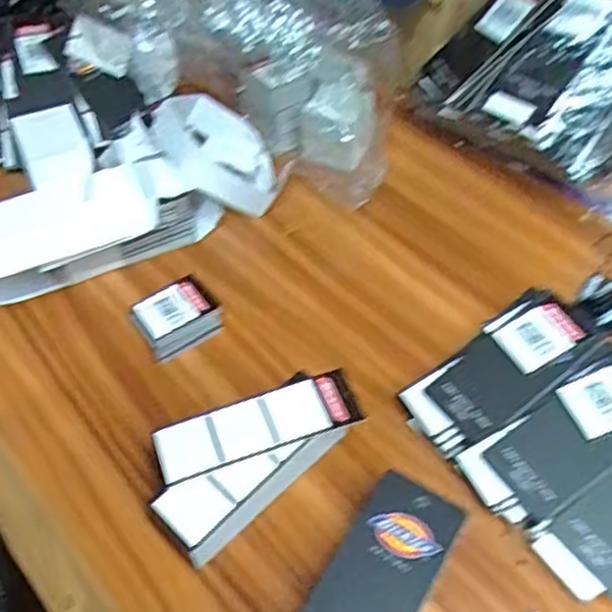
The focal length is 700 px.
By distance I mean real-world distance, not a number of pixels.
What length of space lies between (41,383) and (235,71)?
31.1 cm

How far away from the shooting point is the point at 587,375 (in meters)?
0.426

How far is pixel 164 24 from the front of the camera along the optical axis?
0.539m

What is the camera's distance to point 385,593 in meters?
0.354

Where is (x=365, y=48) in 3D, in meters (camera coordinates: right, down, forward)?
(0.044, -0.197, 0.540)

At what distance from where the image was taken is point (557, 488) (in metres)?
0.397

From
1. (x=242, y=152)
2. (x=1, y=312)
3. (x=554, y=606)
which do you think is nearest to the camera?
(x=554, y=606)

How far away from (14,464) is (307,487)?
18.8 centimetres

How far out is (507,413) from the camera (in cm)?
42.3

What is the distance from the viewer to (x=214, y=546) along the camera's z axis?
14.90 inches

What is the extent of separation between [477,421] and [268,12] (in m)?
0.328

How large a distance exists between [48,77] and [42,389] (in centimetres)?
29.5

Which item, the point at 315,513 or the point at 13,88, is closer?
the point at 315,513

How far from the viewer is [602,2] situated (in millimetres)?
518

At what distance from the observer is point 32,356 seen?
1.556 feet

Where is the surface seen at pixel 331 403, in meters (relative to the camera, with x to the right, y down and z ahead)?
(0.015, 0.059, 0.417)

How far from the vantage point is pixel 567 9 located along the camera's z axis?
52.4cm

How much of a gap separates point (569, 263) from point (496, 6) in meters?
0.210

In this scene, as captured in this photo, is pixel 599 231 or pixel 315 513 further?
pixel 599 231

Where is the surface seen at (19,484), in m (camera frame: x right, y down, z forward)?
(-0.181, 0.113, 0.429)

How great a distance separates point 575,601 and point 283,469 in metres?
0.168

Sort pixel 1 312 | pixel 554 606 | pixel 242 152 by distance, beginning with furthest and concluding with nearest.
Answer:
1. pixel 242 152
2. pixel 1 312
3. pixel 554 606

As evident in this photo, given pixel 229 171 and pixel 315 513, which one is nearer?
pixel 315 513
